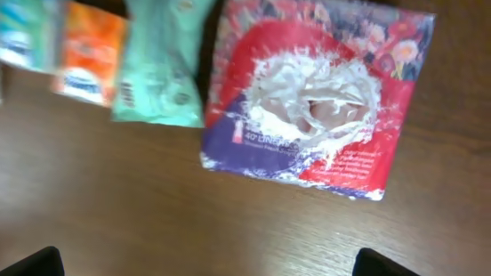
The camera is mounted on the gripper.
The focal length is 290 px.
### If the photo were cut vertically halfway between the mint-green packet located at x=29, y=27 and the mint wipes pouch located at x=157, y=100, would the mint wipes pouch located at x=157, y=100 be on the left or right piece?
Right.

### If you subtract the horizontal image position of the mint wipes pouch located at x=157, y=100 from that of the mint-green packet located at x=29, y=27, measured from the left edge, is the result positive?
No.

